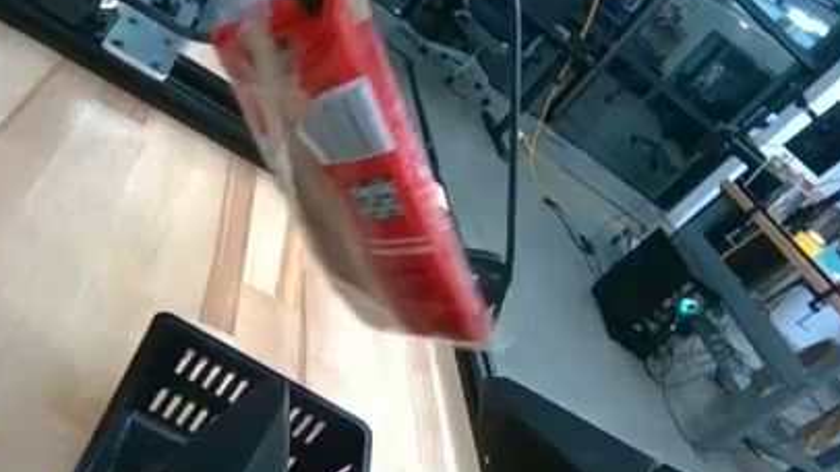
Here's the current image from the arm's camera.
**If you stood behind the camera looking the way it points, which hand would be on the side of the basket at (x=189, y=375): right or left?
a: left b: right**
a

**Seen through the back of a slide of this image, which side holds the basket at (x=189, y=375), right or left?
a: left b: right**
b

